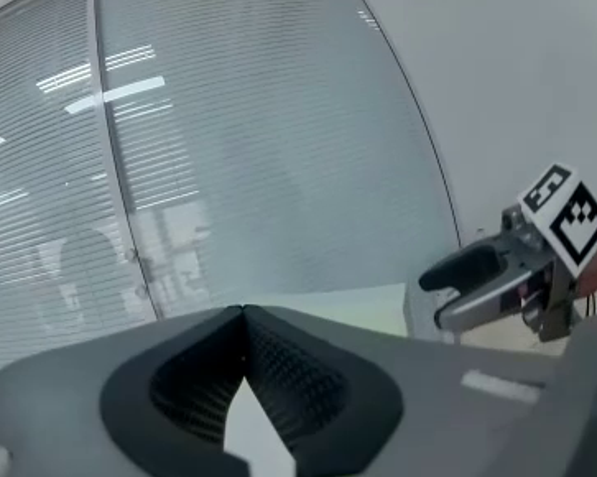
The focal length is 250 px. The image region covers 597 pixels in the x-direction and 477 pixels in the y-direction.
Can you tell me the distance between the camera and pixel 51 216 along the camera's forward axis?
1.708 feet

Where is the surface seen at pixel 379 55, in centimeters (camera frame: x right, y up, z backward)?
(35.1, 70.3, -81.6)

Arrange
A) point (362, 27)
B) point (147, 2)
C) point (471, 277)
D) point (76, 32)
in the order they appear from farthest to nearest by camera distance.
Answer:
point (362, 27), point (147, 2), point (76, 32), point (471, 277)

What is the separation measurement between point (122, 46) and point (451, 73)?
3.909ft

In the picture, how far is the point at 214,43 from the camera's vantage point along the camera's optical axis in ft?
2.070

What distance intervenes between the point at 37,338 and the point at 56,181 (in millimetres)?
526

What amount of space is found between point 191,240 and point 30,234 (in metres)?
0.530

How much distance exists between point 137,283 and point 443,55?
130.4 cm

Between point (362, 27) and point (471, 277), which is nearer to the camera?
point (471, 277)

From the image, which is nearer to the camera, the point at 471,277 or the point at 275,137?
the point at 471,277

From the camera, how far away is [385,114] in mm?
834

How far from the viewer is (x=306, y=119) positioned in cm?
74.7

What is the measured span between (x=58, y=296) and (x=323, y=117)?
1.029 metres

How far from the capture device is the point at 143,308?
626 mm

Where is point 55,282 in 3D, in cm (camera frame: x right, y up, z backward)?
(-71.5, -17.2, -54.2)

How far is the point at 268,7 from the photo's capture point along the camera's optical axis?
2.207 ft

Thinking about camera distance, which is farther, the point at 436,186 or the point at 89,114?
the point at 436,186

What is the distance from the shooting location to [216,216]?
68.9 centimetres

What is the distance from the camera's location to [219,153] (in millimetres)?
674

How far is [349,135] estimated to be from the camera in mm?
794

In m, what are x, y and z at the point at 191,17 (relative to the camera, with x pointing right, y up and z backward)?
(-0.347, 0.764, -0.593)

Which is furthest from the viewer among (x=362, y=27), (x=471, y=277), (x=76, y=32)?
(x=362, y=27)

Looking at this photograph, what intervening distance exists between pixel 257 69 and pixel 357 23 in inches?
20.09
